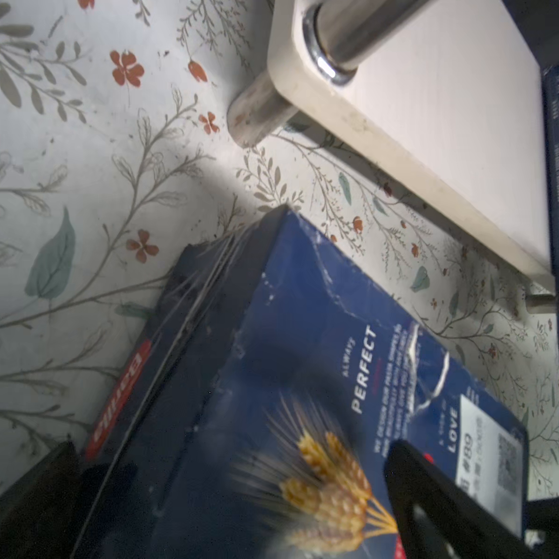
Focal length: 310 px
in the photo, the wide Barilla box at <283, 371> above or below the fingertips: above
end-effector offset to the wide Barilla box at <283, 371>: right: 1.5 centimetres / up: 2.6 centimetres / forward: 0.7 centimetres
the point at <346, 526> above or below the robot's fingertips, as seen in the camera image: below
